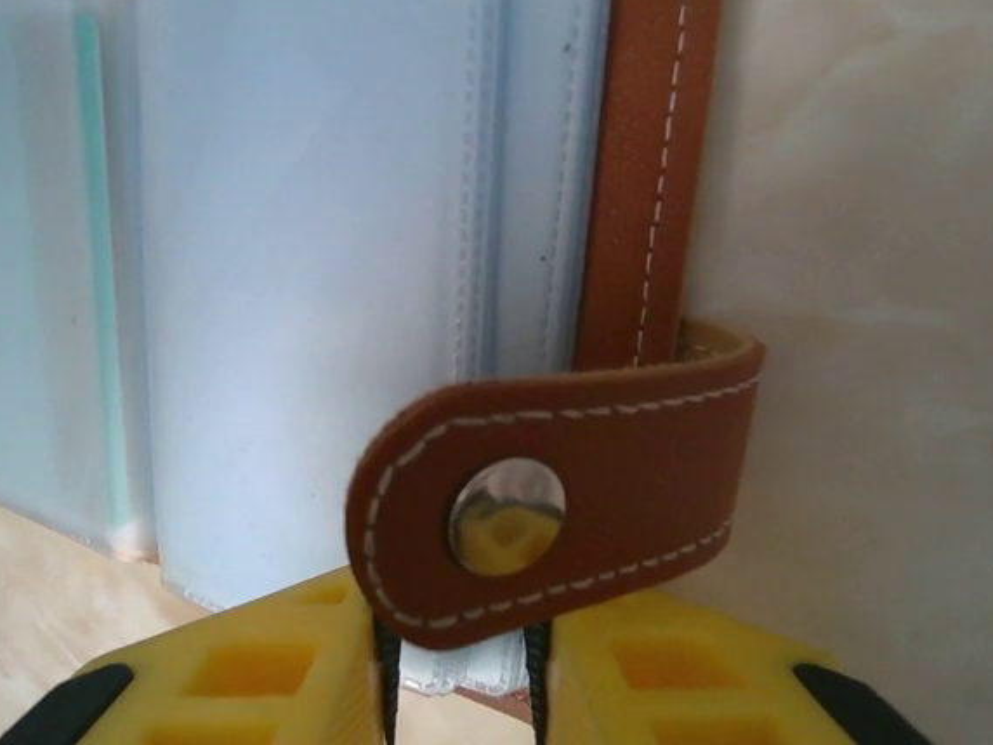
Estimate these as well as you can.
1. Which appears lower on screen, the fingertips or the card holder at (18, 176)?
the fingertips
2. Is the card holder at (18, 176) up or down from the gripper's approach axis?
up
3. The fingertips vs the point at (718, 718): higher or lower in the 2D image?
higher
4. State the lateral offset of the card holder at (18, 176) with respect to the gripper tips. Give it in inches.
2.8 in left
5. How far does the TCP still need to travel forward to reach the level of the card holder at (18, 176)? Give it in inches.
1.6 in
